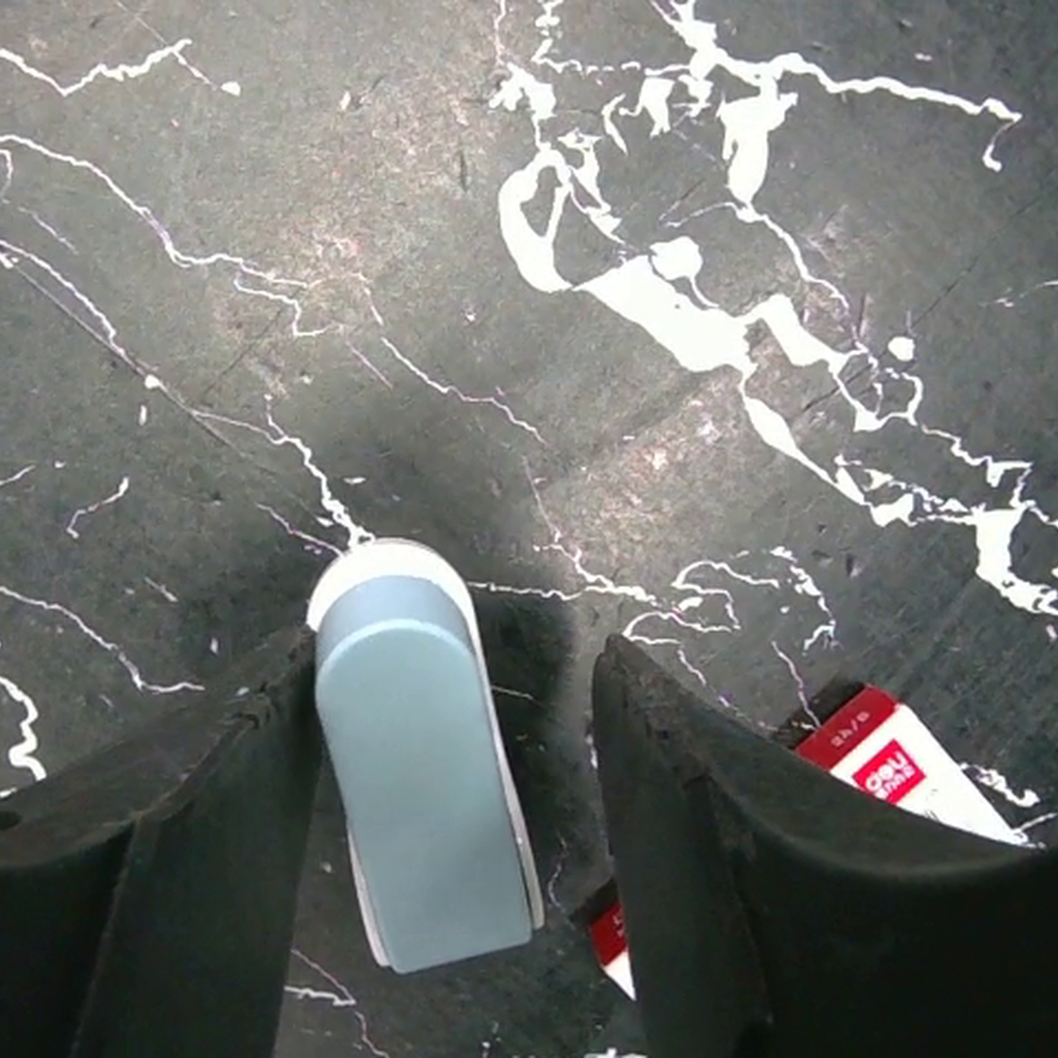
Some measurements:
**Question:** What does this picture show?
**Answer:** It shows a light blue, stapler-like object between two dark gripper fingers on a dark marbled surface, with some red and white packaging nearby.

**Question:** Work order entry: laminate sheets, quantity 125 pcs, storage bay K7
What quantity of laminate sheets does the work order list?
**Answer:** 125 pcs

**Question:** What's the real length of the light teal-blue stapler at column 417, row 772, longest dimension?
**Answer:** 6cm.

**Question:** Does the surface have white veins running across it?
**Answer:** Yes, white veins run across the dark surface.

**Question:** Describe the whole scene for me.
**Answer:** Two dark gripper fingers reach in from the bottom over a dark, marble-patterned surface with white veins. A light blue object with a rounded end, which looks like a stapler, sits between them. Red and white packaging is partly hidden behind the right finger.

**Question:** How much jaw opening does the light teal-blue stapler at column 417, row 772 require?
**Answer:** 2cm.

